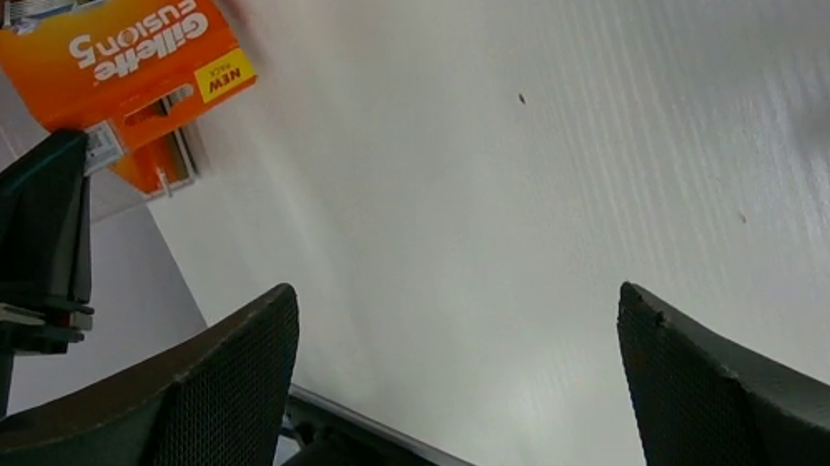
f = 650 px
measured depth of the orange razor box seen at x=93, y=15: 32 centimeters.
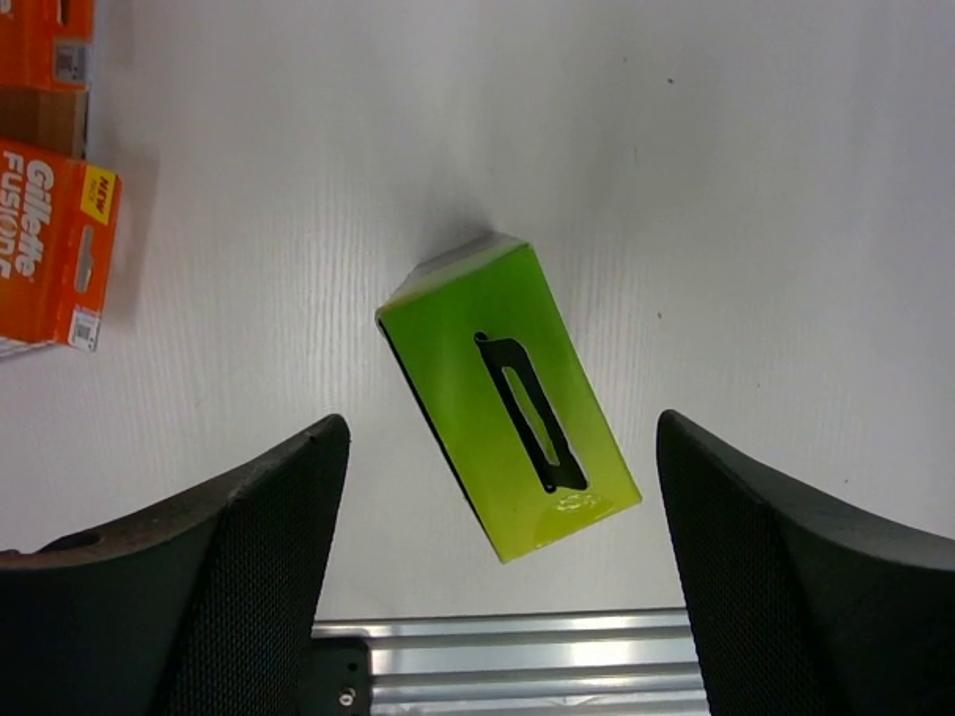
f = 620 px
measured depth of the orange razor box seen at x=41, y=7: 30 centimeters.
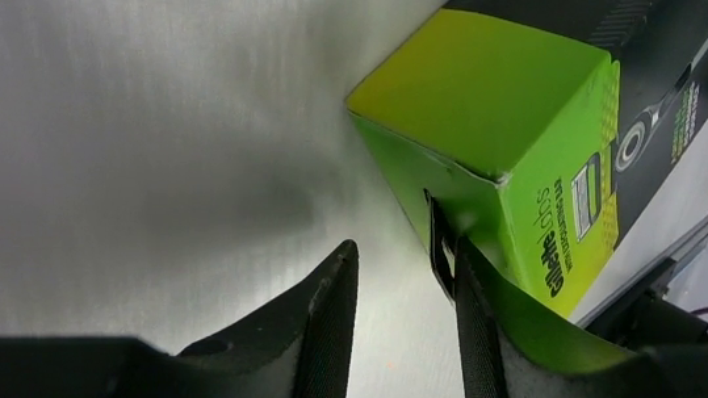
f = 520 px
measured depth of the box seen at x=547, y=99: 12 centimeters.
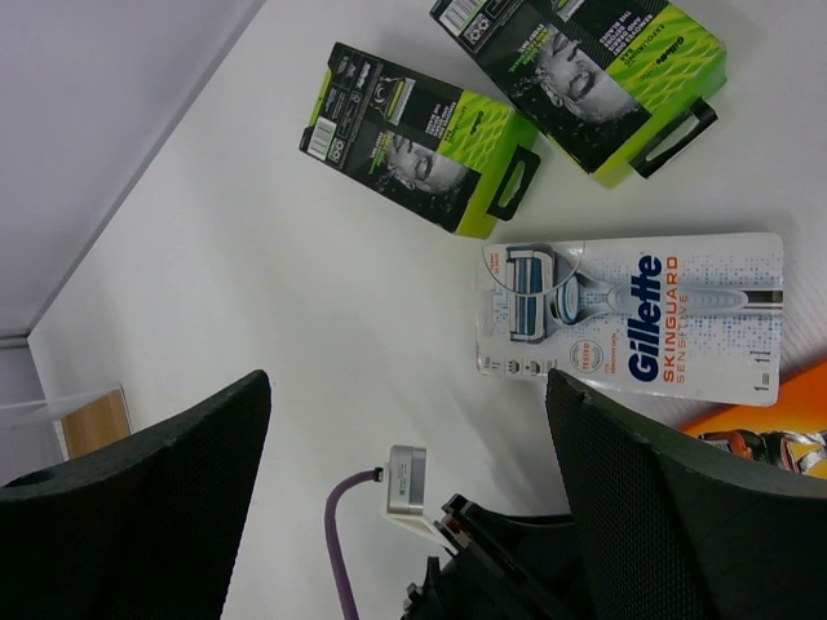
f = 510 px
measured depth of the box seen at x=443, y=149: 37 centimeters.
